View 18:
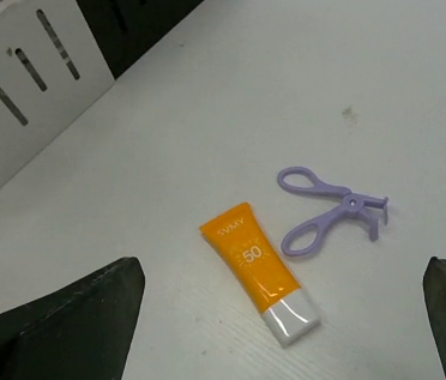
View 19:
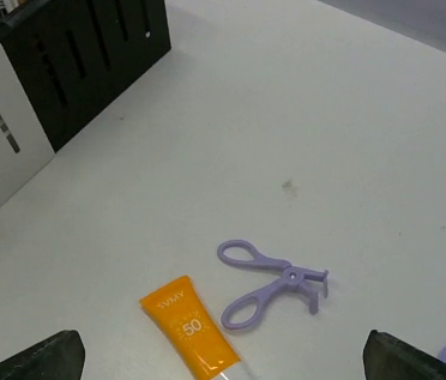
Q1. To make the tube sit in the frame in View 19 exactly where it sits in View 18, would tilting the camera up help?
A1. no

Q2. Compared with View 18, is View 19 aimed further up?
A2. yes

